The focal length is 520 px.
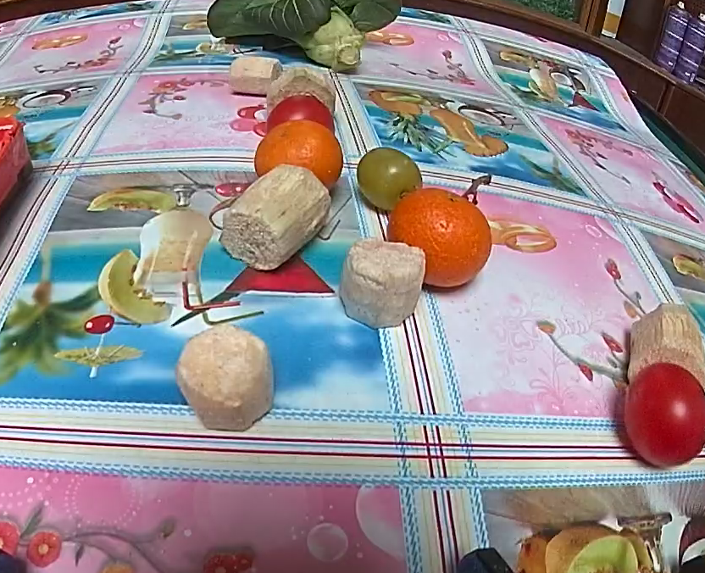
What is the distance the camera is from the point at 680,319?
16.3cm

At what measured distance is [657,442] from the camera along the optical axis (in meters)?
0.13

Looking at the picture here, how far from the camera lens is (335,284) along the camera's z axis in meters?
0.17

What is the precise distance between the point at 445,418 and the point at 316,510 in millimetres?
47

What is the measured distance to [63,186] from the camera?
0.20 m

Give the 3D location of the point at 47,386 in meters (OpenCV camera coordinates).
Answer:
(-0.084, 0.025, 0.125)

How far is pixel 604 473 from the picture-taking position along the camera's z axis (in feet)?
0.45

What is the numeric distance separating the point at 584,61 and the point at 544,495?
0.52 metres

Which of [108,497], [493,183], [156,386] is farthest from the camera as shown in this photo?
[493,183]

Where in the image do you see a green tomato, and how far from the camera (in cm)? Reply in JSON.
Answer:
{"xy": [388, 178], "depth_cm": 20.0}

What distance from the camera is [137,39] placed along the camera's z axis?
386 mm

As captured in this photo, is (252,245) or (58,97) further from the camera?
(58,97)

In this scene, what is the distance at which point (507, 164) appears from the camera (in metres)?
0.28

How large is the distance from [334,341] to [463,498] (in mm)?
60

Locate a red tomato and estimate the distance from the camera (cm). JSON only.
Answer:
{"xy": [665, 414], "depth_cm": 13.3}

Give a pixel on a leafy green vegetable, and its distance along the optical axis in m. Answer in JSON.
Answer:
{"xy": [312, 8], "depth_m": 0.334}

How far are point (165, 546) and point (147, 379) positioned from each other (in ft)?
0.16

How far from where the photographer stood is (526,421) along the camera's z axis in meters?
0.15

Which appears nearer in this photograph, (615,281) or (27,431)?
(27,431)

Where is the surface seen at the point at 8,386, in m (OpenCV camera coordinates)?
(-0.097, 0.025, 0.122)
